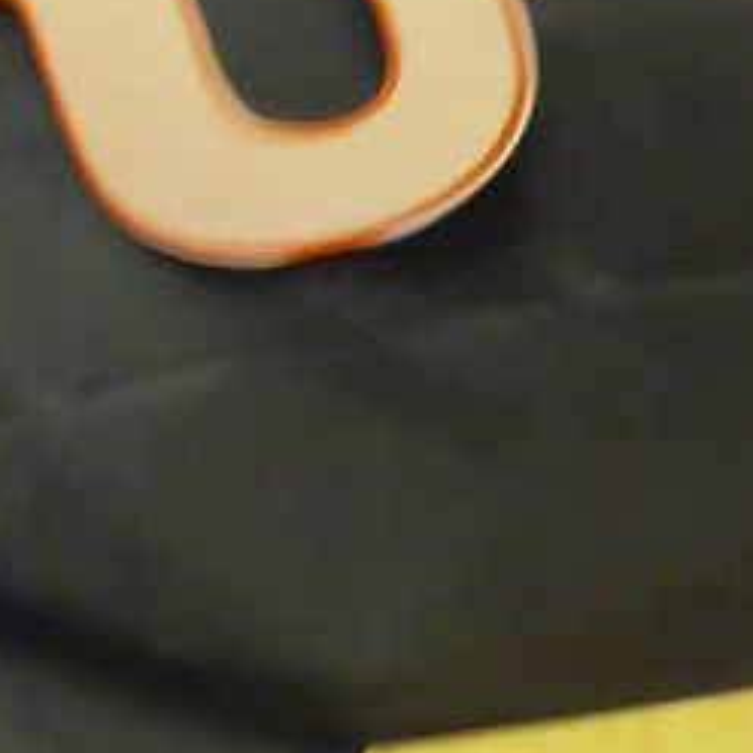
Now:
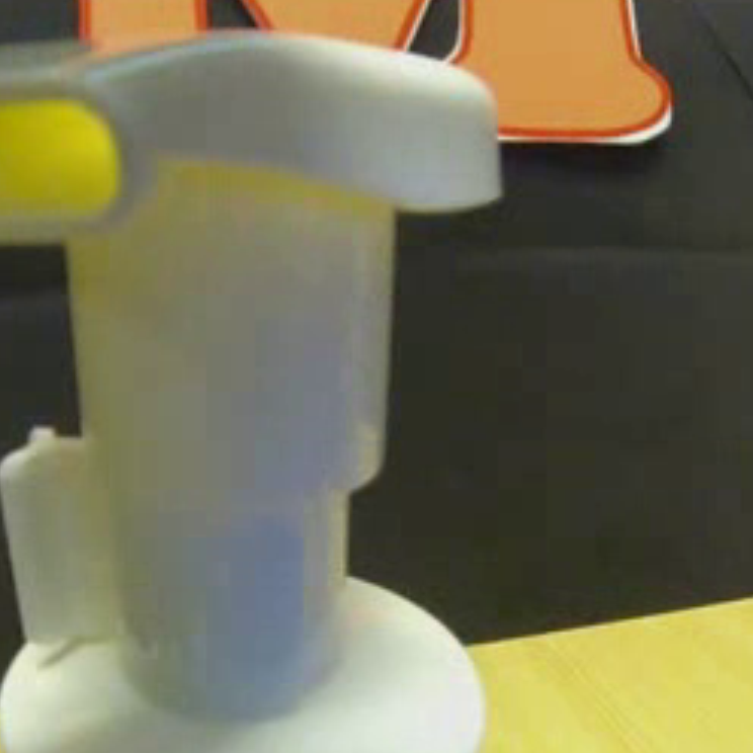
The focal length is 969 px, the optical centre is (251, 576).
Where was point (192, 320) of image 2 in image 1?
moved
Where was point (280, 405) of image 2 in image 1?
moved
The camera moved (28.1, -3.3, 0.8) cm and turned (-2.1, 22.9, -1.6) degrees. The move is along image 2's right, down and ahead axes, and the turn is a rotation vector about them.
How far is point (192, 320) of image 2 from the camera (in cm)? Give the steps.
Match in image 1: it moved, so can't triangulate
Depth ≈ 6.8 cm
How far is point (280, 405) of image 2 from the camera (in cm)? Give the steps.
Match in image 1: it moved, so can't triangulate
Depth ≈ 7.2 cm
